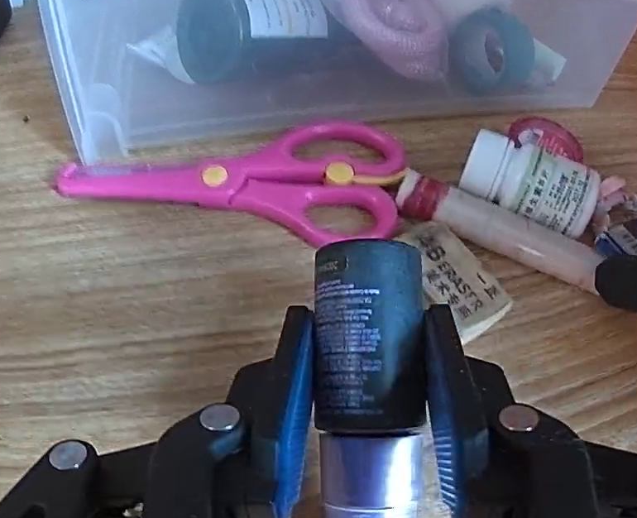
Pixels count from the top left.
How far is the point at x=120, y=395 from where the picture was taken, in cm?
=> 13.7 centimeters, roughly.
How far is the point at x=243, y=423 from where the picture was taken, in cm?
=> 8.2 centimeters, roughly.
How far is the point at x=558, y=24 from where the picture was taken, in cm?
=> 18.2 centimeters, roughly.
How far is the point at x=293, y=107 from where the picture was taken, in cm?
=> 19.5 centimeters, roughly.
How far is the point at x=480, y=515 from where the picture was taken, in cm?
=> 6.8 centimeters, roughly.
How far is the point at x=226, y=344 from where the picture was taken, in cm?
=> 15.0 centimeters, roughly.
